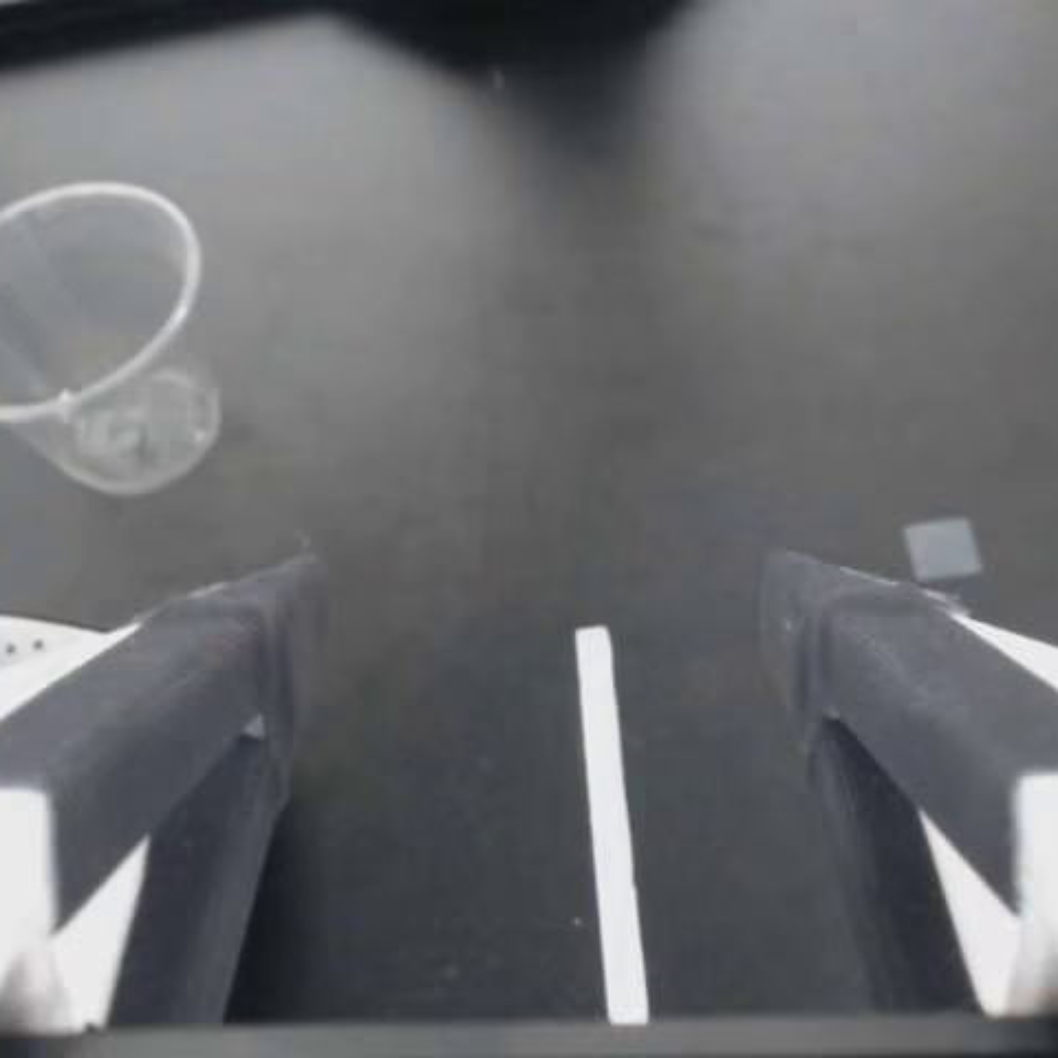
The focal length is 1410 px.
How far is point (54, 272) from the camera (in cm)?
45.8
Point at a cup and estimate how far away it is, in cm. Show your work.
Location: (65, 333)
Opposite edges: (40, 192), (75, 481)
Apparent size = sqrt((75 - 40)^2 + (481 - 192)^2) = 291 px
True size ≈ 9.2 cm
Distance from the camera = focal length * true size / apparent size = 1410 * 9.2 / 291 = 44.6 cm
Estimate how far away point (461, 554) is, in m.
0.43
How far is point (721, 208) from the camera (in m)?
0.49
